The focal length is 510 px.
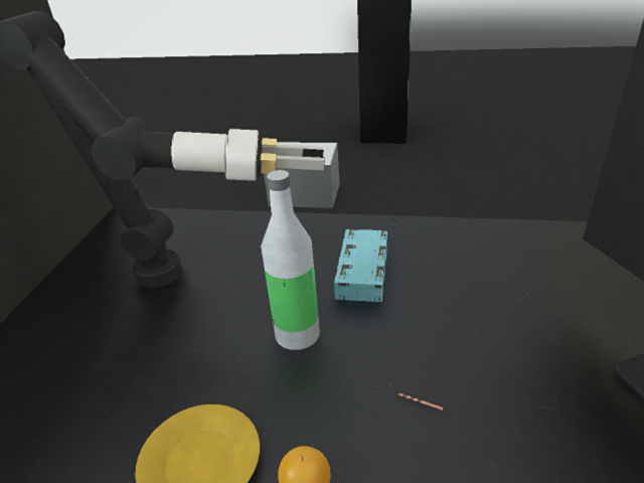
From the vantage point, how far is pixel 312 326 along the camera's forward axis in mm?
821

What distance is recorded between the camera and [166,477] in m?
0.656

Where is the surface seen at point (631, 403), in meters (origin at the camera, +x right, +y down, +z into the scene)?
(0.434, 0.227, 0.710)

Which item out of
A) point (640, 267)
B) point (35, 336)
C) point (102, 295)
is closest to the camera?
point (640, 267)

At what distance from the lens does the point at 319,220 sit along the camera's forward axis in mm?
1160

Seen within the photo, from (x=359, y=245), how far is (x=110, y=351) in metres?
0.490

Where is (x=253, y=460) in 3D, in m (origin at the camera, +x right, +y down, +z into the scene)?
(-0.090, 0.284, 0.657)

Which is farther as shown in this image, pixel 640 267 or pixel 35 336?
pixel 35 336

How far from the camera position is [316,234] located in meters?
1.112

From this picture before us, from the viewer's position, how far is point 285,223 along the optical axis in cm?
71.9

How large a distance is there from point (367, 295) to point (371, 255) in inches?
3.62

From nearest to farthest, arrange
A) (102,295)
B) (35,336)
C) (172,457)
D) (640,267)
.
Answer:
(172,457) → (640,267) → (35,336) → (102,295)

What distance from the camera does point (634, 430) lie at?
2.213 feet

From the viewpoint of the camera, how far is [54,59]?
0.760 metres

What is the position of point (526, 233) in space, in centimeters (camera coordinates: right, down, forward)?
(43.1, -1.6, 106.5)

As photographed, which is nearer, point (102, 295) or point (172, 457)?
point (172, 457)

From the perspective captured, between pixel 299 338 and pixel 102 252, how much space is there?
1.798 ft

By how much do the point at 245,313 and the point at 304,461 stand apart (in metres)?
0.358

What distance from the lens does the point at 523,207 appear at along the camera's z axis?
2415 millimetres

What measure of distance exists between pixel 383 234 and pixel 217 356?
407 mm

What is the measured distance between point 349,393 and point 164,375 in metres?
0.296

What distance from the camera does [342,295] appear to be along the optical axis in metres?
0.921
